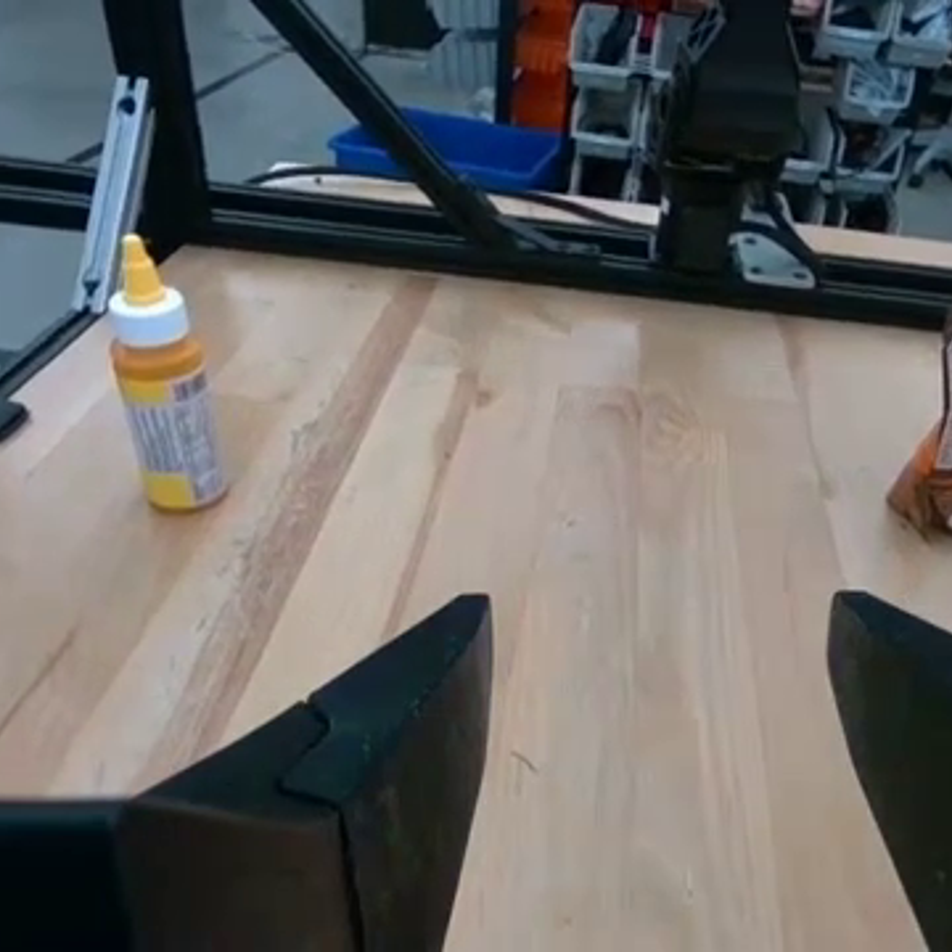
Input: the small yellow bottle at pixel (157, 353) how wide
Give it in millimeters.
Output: I'd estimate 33 mm.
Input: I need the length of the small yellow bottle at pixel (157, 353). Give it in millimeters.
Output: About 116 mm.
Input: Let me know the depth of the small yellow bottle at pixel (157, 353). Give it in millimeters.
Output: Maybe 333 mm.
